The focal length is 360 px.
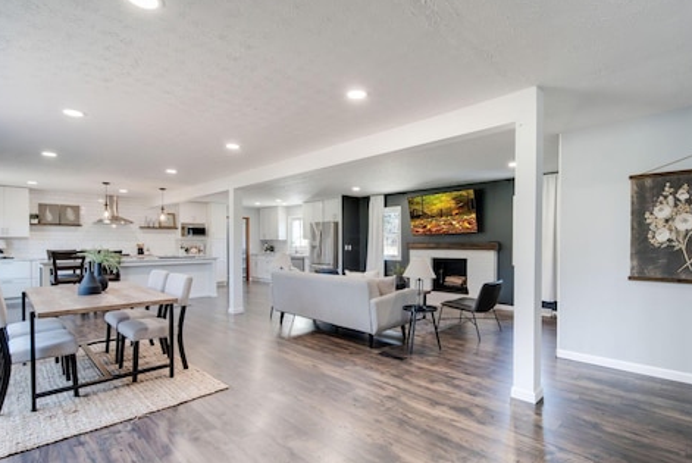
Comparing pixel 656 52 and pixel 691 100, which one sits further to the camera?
pixel 691 100

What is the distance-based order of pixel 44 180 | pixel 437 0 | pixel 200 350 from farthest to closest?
pixel 44 180
pixel 200 350
pixel 437 0

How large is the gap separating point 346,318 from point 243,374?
155 cm

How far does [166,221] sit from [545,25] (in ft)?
30.4

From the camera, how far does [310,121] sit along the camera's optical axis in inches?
146

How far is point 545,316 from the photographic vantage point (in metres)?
6.13

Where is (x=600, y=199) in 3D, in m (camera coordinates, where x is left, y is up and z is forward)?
(-2.70, 0.33, 3.80)

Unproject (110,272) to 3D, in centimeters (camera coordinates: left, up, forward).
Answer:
(374, -67, 589)

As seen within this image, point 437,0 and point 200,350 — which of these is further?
point 200,350

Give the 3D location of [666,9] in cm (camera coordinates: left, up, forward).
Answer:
(-167, 115, 191)

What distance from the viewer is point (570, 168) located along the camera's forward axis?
401 cm

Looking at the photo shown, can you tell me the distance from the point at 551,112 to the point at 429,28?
192cm

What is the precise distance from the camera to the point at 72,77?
2.79m

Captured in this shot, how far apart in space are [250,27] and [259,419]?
2564mm

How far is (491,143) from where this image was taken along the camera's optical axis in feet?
14.3

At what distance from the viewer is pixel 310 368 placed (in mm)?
3651

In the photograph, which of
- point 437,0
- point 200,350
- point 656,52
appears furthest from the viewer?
point 200,350

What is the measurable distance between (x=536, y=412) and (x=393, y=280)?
240 centimetres

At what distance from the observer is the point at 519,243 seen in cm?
295

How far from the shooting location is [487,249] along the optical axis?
7.21 metres

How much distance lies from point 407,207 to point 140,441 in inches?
287

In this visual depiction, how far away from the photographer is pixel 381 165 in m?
5.48

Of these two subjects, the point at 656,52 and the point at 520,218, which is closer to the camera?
the point at 656,52
